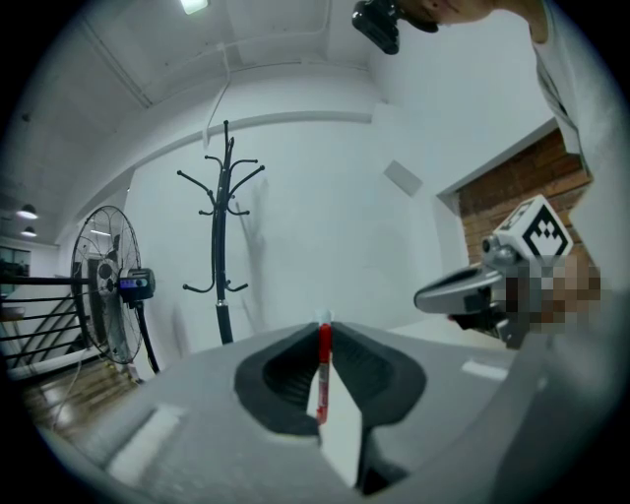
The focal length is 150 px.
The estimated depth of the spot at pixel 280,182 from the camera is 773 mm.
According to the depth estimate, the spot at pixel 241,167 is 775 mm from the camera.
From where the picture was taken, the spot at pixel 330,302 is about 709 mm away.
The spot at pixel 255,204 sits 752 mm from the camera.
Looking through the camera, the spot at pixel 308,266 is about 727 mm away.
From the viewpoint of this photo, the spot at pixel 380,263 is 744 mm away.
